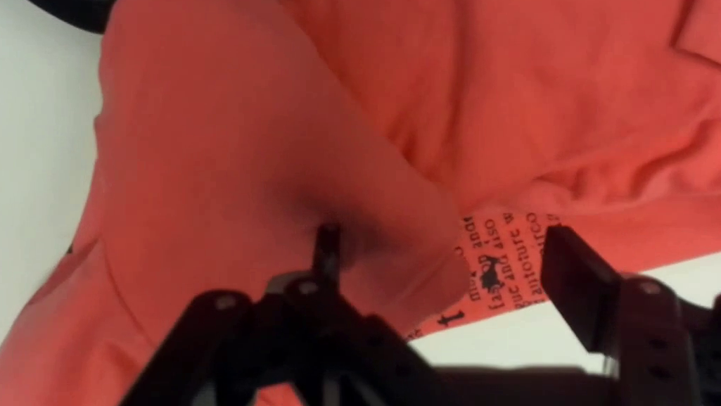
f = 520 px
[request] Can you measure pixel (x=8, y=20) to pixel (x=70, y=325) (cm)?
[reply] 13.9 cm
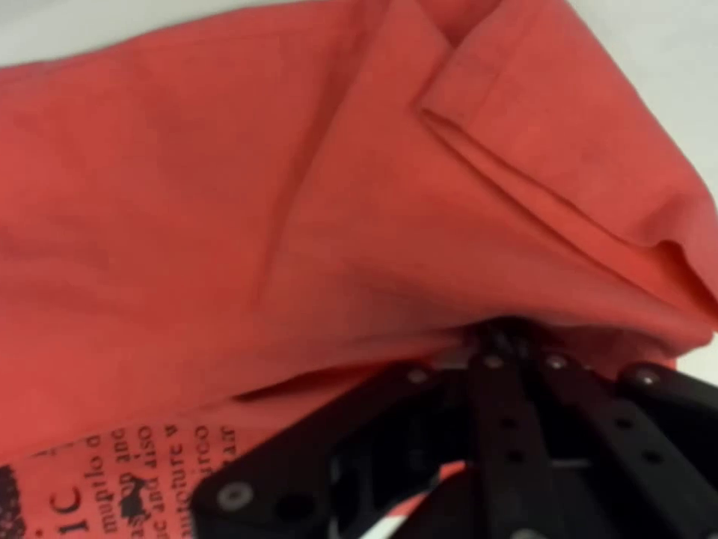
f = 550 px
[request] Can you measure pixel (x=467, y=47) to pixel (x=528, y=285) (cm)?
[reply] 6.5 cm
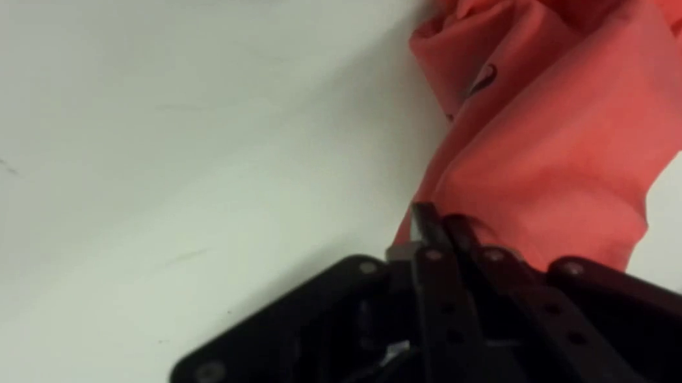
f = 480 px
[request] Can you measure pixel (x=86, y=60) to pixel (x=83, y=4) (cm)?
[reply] 3.3 cm
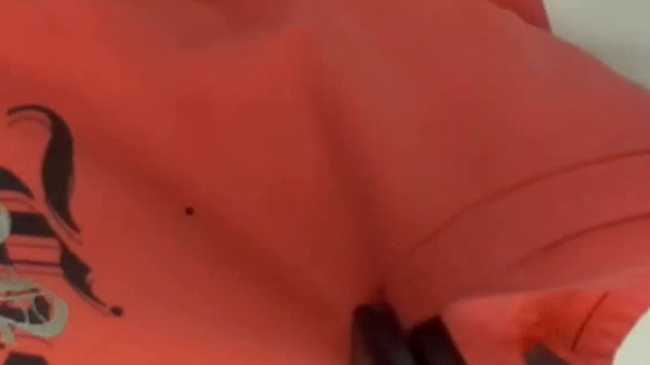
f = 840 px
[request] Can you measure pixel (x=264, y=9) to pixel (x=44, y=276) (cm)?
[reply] 9.2 cm
